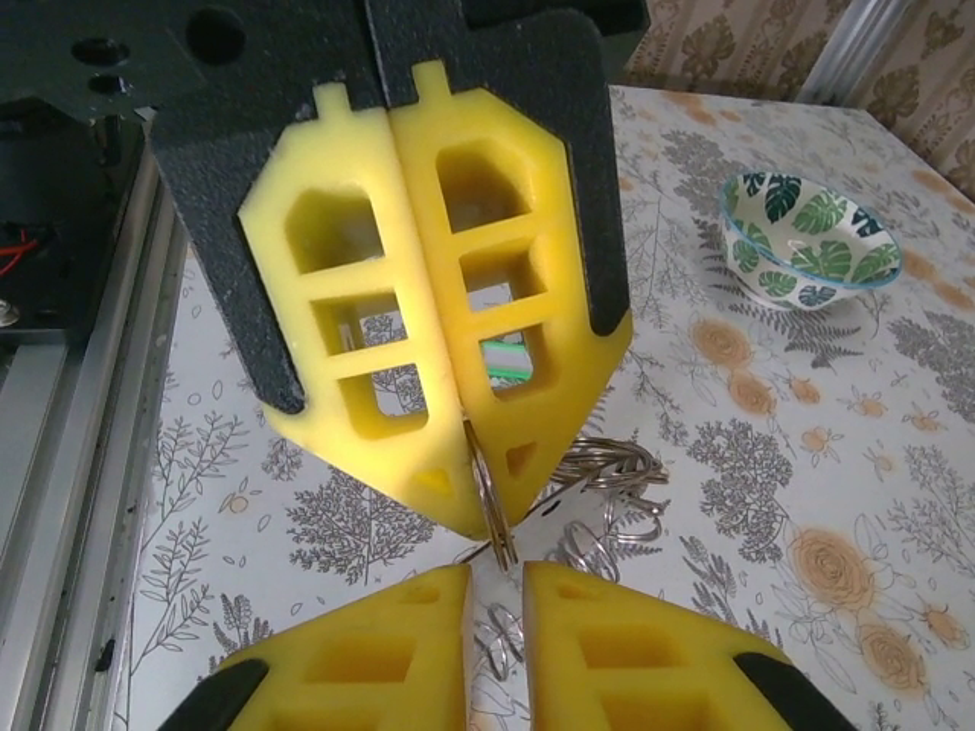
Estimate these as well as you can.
Operator: Depth reading at the patterned bowl at (805, 236)? No need to be exact.
Robot: The depth of the patterned bowl at (805, 236) is 44 centimetres.
Operator: Sideways move to line up with the patterned bowl at (805, 236), please. No need to be exact.
Robot: Measured left/right from the fingertips, the patterned bowl at (805, 236) sits 23 centimetres to the right.
